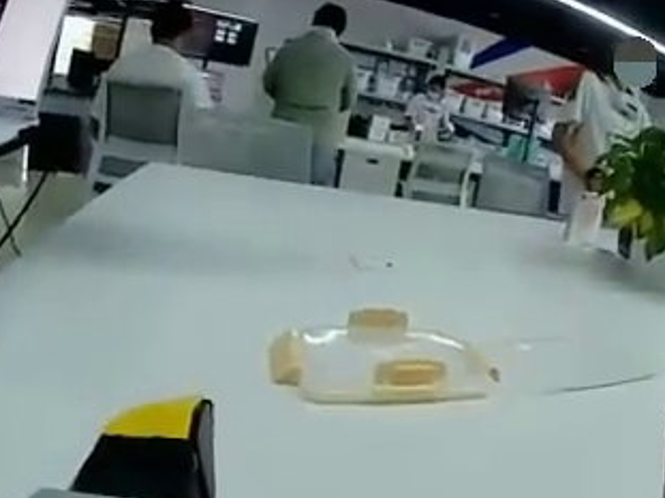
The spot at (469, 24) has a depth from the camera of 5382 millimetres.
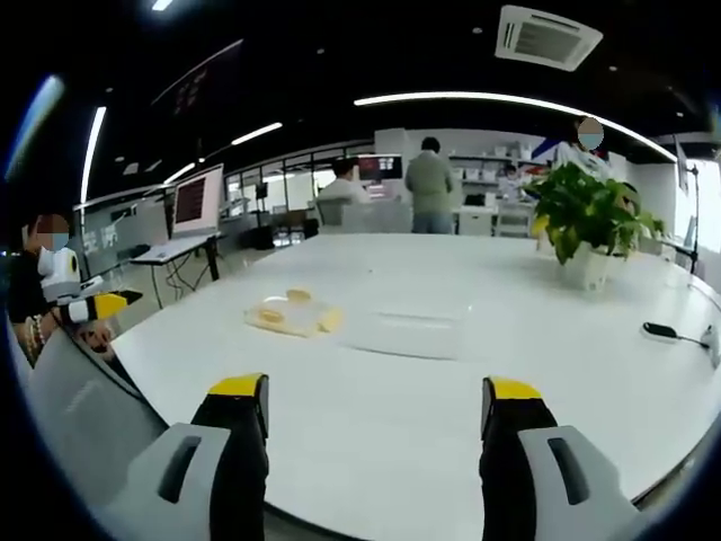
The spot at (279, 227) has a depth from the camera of 5335 millimetres.
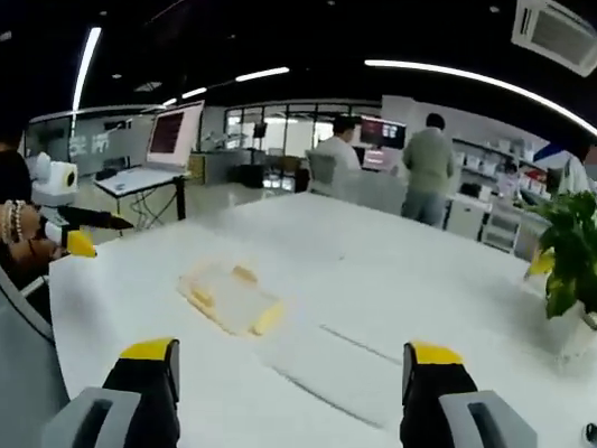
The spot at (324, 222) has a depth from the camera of 826 millimetres.
